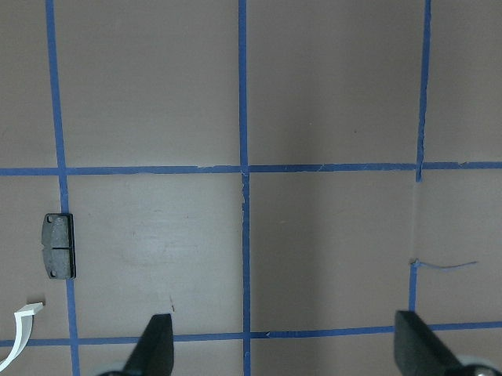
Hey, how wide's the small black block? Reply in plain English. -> Maybe 4.2 centimeters.
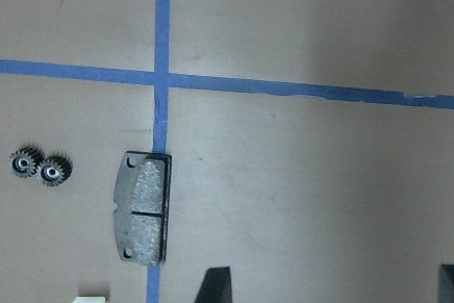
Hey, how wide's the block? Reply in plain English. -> Maybe 4.2 centimeters.
